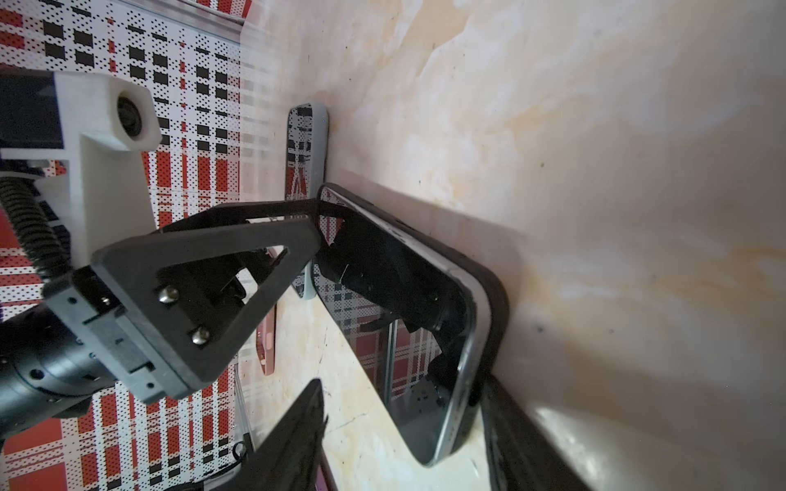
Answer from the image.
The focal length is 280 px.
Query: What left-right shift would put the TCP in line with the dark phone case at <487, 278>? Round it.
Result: It's 0.03 meters to the right.
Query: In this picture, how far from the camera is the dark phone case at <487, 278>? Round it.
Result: 0.09 meters.
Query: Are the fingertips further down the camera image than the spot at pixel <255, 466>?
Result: No.
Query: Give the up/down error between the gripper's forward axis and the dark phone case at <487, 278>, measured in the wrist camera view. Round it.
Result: A correction of 0.04 meters up.
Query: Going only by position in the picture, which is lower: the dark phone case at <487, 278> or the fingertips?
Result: The fingertips are lower in the picture.
